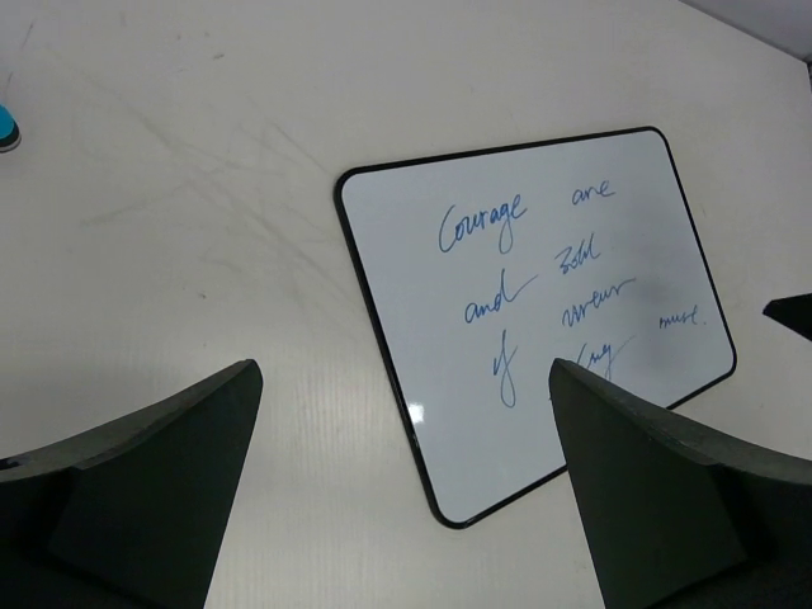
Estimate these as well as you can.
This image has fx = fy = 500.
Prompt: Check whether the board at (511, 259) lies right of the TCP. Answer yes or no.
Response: yes

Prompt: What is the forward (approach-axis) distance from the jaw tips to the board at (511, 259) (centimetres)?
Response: 24.5 cm

